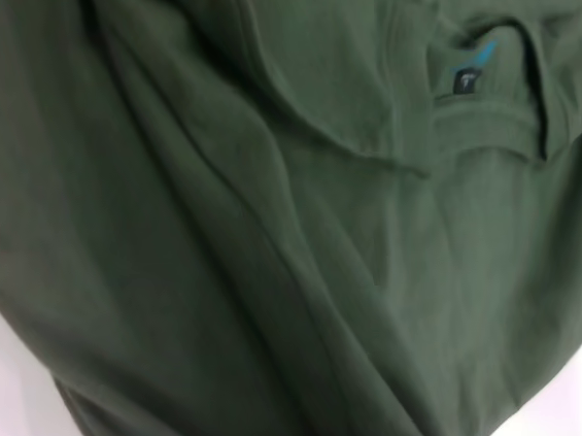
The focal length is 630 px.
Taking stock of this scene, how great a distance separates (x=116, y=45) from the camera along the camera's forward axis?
0.682ft

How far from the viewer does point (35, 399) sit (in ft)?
0.618

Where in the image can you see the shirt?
[281, 248]

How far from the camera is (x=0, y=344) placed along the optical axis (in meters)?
0.184

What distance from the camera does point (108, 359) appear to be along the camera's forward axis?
0.646 ft
